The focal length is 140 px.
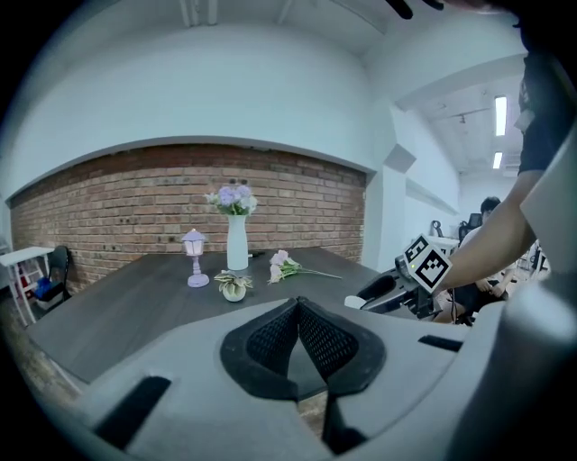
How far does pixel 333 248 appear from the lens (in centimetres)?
108.2

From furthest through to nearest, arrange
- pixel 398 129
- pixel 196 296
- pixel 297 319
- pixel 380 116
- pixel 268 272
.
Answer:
pixel 380 116, pixel 398 129, pixel 268 272, pixel 196 296, pixel 297 319

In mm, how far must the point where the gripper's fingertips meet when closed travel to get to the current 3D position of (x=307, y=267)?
514

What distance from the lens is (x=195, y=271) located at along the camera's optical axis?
39.6 cm

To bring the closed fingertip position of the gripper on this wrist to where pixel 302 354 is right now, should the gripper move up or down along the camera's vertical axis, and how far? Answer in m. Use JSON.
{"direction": "down", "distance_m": 0.166}

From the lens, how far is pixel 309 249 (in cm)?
92.1

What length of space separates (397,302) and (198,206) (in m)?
0.958

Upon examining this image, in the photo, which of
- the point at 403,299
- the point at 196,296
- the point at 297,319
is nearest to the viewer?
the point at 297,319

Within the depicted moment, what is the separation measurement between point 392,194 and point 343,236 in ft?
1.956

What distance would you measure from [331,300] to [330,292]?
4.5 cm

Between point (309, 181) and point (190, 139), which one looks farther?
point (309, 181)

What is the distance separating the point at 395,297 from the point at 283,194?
82.1cm

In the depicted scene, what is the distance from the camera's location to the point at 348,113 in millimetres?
850

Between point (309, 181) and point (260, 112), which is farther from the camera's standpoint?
point (309, 181)

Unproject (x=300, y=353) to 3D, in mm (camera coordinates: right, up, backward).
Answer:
(15, -219, -193)

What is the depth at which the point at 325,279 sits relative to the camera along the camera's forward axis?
49.1 centimetres

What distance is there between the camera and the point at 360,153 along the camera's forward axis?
927 mm

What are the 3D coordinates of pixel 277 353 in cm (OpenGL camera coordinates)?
(-1.0, -8.6, -7.6)

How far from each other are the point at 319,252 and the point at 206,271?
2.120 feet

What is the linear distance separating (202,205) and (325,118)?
1.008m

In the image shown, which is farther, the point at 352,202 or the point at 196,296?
the point at 352,202

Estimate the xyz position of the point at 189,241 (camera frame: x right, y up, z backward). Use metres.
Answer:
(-0.316, -0.033, -0.362)

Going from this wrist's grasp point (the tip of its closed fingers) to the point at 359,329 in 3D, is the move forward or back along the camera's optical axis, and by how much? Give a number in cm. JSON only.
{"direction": "back", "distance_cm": 4.9}

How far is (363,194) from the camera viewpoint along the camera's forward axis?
3.760ft

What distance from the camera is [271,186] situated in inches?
33.81

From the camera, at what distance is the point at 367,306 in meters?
0.229

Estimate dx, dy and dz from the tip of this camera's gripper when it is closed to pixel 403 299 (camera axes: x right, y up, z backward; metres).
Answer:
(0.203, -0.077, -0.089)
